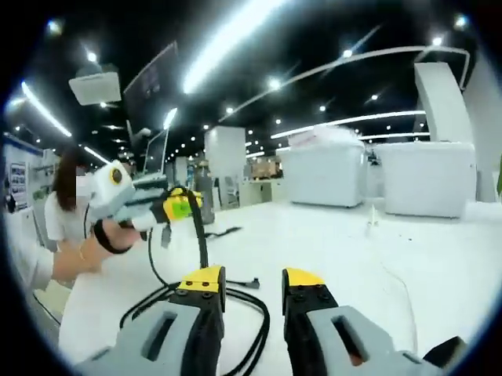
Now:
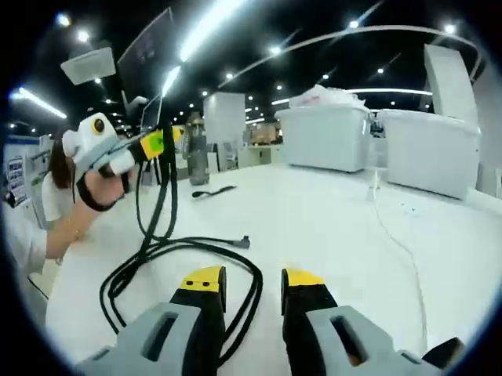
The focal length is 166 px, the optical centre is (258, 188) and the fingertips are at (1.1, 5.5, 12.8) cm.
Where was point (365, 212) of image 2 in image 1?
[363, 248]
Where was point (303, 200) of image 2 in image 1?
[306, 241]
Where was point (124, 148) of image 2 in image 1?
[145, 206]
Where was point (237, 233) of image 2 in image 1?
[247, 275]
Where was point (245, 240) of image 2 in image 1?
[255, 281]
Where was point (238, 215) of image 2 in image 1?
[246, 256]
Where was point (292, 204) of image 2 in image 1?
[295, 244]
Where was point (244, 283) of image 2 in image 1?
[254, 323]
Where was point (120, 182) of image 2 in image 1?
[138, 234]
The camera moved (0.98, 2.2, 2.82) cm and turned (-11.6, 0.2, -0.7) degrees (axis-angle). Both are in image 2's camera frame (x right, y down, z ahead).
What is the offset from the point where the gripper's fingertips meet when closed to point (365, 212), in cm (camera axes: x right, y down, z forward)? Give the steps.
Same point in image 1: (363, 248)
Lens distortion: too large to triangulate
Depth ~ 26.4 cm
Right of the camera ~ 20.0 cm
Down from the camera ~ 4.6 cm
Offset = (right, down, depth) - fingertips = (20.0, 4.6, 26.4) - (1.1, 5.5, 12.8) = (18.9, -0.9, 13.6) cm
Between the fingers? no
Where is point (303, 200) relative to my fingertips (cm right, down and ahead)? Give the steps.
Same point in image 1: (306, 241)
Lens distortion: small
Without the rotation = (306, 241) rotated by (11.6, -0.2, 0.7) degrees = (303, 206)
Parallax in y = 206 - 200 = 6 px, too small to triangulate
Depth ~ 34.6 cm
Right of the camera ~ 9.7 cm
Down from the camera ~ 2.7 cm
Offset = (right, down, depth) - fingertips = (9.7, 2.7, 34.6) - (1.1, 5.5, 12.8) = (8.6, -2.8, 21.8) cm
Between the fingers? no
